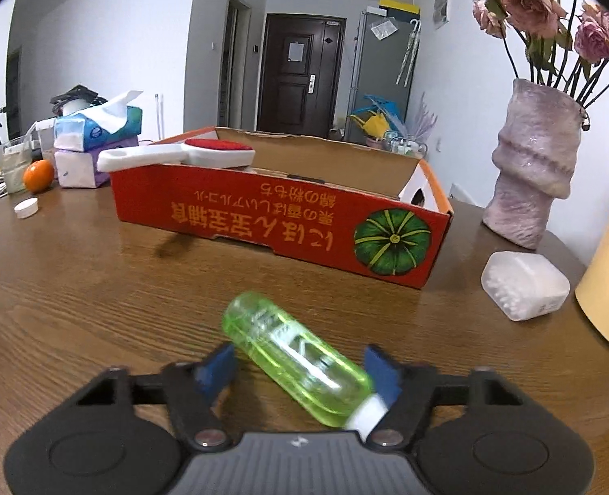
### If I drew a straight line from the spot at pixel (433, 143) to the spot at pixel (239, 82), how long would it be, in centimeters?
293.4 centimeters

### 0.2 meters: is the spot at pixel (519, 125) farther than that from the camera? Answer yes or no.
yes

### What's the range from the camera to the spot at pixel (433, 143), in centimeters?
172.8 centimeters

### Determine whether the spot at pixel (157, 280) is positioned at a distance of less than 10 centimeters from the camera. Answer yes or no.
no

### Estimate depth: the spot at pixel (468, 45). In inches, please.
45.6 inches

